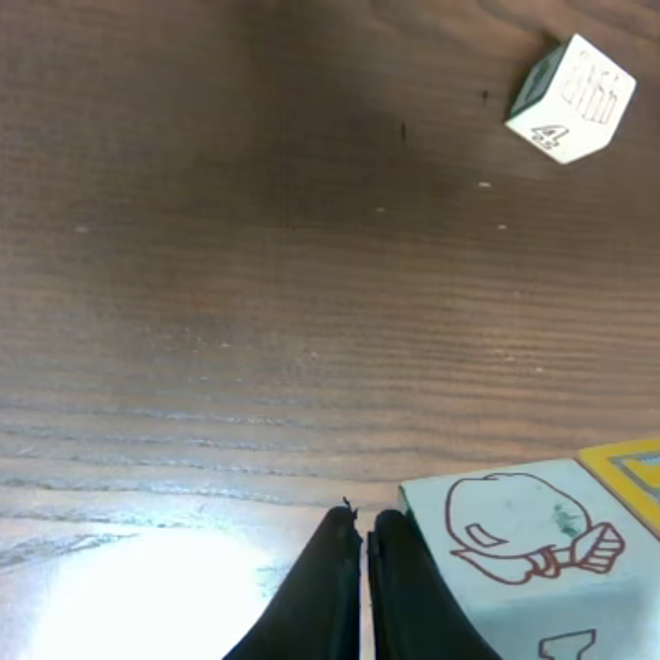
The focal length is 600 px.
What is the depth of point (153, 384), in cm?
19.7
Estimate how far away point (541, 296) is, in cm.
23.9
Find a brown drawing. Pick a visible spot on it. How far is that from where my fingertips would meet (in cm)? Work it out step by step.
Where the fingertips would meet: pixel (361, 542), depth ≈ 9.5 cm
Brown drawing: pixel (525, 532), depth ≈ 8.8 cm
Ahead = object depth - fingertip depth = 8.8 - 9.5 = -0.7 cm
Right of the fingertips ≈ 2.4 cm
Down from the fingertips ≈ -0.4 cm
Distance = √(ahead² + right² + down²) = √((-0.7)² + 2.4² + (-0.4)²) = 2.5 cm
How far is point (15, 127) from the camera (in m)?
0.184
